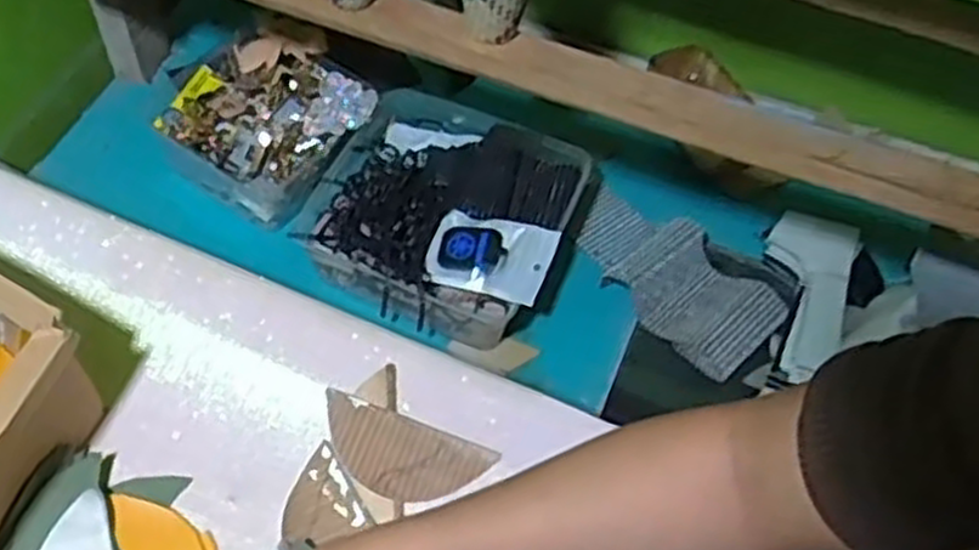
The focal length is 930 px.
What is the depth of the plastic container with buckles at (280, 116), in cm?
84.9
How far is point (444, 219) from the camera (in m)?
0.764
